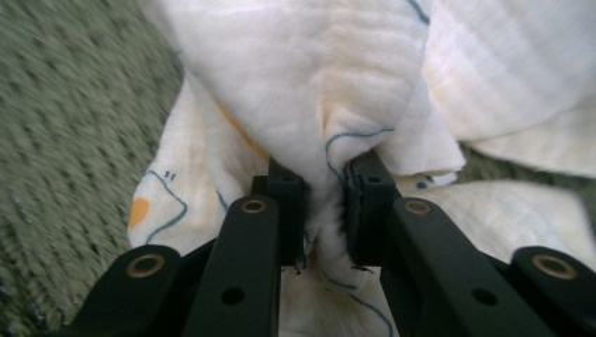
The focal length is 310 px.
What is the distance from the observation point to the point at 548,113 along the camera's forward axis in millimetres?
122

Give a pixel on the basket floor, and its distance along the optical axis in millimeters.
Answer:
[76, 106], 120 millimeters

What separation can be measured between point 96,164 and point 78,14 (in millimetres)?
59

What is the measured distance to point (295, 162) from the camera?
0.085 meters

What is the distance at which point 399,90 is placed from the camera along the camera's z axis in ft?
0.275

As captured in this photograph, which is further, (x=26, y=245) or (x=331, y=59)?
(x=26, y=245)

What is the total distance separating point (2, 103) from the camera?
12.1 centimetres

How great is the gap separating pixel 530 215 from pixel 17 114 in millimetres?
198

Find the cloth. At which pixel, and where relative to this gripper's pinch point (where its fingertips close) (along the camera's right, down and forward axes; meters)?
[324, 106], offset (-0.002, -0.020, -0.024)

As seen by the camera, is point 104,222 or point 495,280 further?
point 104,222

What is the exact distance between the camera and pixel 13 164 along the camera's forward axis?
0.123 metres

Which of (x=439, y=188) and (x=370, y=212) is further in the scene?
(x=439, y=188)

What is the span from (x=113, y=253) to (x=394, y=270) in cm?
11.3

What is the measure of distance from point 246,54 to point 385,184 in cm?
5.0

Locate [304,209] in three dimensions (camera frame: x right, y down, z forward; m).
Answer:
(0.002, 0.012, 0.091)

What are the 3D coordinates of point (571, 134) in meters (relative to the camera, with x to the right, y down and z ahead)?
(0.108, -0.014, 0.120)

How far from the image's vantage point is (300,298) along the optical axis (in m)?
0.097

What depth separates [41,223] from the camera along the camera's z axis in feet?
0.412

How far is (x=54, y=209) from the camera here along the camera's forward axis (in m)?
0.125
